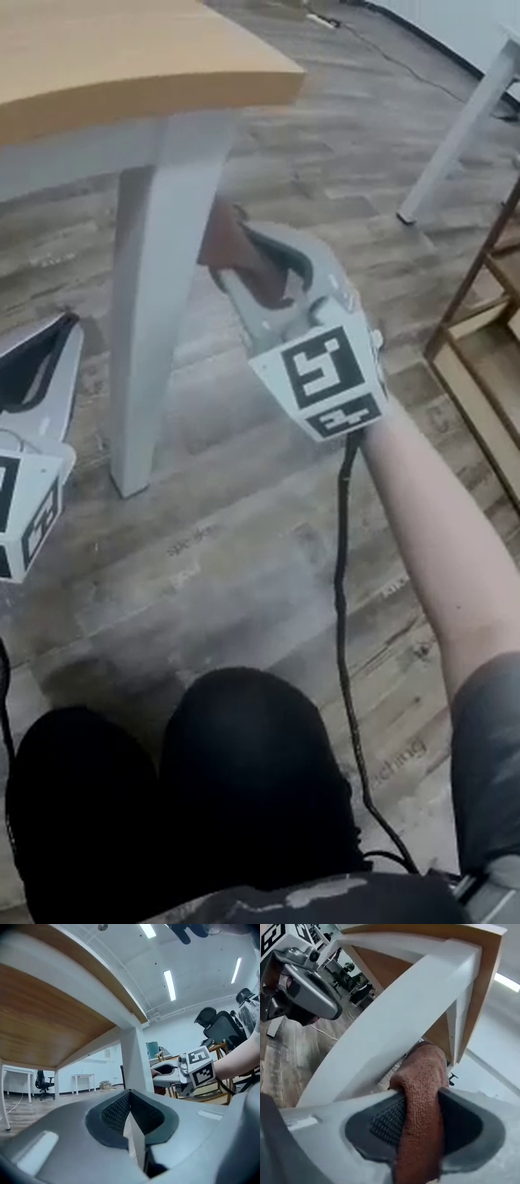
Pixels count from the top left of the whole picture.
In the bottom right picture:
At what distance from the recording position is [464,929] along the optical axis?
0.062 metres

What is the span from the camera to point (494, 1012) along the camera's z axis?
2285 millimetres

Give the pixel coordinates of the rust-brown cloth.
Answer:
(420, 1074)

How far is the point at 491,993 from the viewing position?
2086mm

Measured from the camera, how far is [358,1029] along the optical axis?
11.4 centimetres

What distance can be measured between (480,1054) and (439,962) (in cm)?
336.5

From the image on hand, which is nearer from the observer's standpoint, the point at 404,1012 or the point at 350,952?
the point at 404,1012

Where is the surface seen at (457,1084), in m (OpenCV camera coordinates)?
(1.764, 0.906, 2.761)

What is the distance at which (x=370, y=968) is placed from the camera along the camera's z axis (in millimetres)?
591

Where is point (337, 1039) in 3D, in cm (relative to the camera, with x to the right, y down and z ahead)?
(-61.5, -15.6, 134.2)

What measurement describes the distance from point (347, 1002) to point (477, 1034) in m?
4.075

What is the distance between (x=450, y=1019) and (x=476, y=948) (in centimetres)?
14.8

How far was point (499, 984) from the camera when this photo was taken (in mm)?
1645

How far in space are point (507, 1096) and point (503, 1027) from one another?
2.020 meters

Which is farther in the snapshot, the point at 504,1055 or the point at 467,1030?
the point at 504,1055

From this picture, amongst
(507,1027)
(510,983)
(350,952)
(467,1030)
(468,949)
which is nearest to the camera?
(468,949)

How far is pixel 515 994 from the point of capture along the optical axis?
1.437 metres

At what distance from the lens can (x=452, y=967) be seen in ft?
0.260
